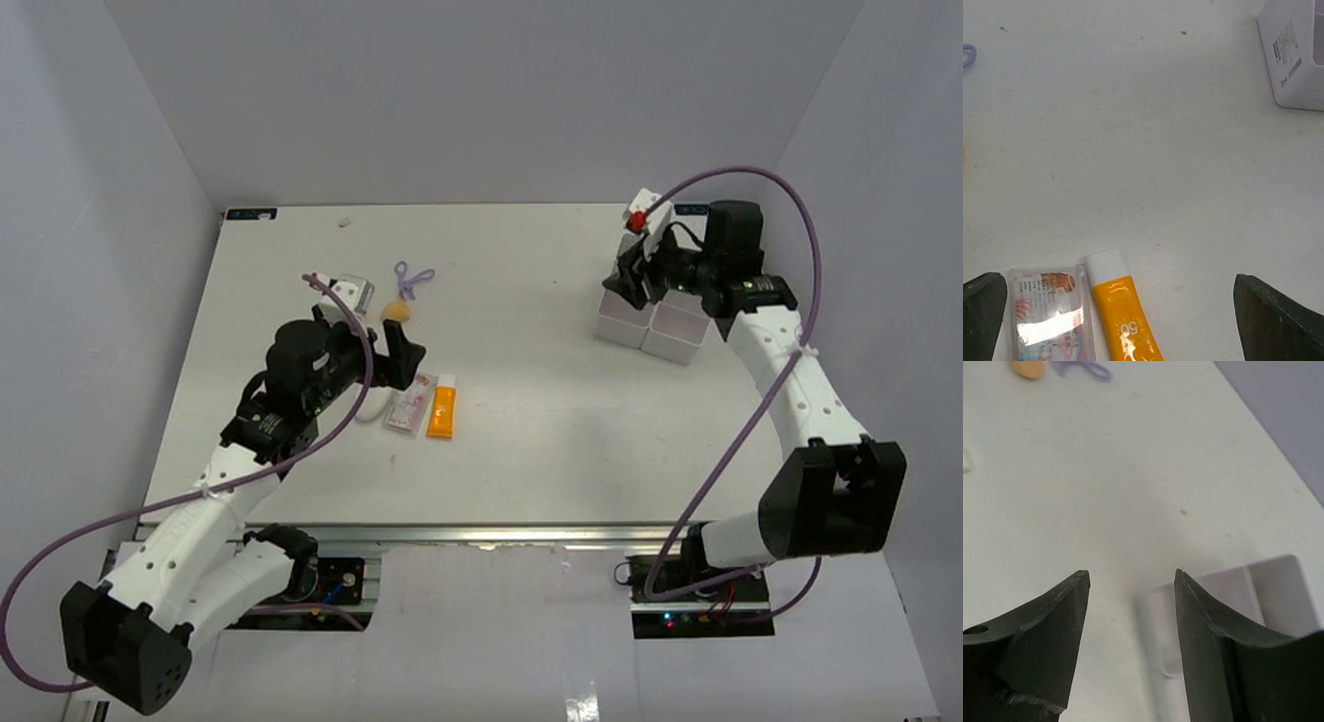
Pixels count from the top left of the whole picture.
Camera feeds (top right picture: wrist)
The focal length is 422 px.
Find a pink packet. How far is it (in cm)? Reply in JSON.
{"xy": [1052, 342], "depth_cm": 32.8}
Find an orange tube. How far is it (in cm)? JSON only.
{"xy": [1129, 333], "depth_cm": 34.1}
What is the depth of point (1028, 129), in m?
0.403
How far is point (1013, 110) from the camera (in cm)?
40.6
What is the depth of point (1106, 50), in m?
0.459
